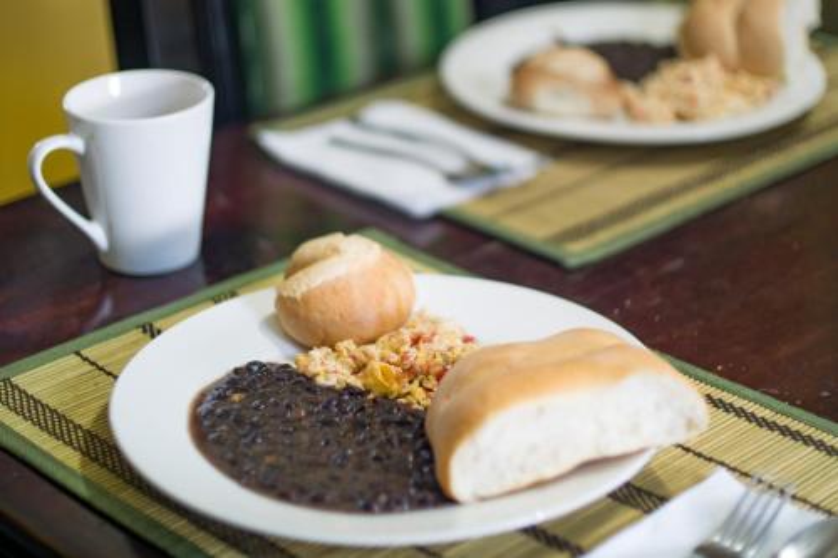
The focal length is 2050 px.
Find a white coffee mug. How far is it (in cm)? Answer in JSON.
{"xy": [138, 166], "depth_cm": 112.9}
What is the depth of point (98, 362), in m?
1.054
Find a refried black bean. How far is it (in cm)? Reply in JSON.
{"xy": [315, 443], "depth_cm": 90.7}
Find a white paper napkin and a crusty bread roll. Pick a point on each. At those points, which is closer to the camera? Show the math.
White paper napkin: at (401, 171), depth ≈ 129.7 cm
Crusty bread roll: at (553, 409), depth ≈ 87.1 cm
Compare the depths: 87.1 < 129.7
Answer: crusty bread roll
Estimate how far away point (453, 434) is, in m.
0.871
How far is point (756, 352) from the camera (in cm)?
105.7
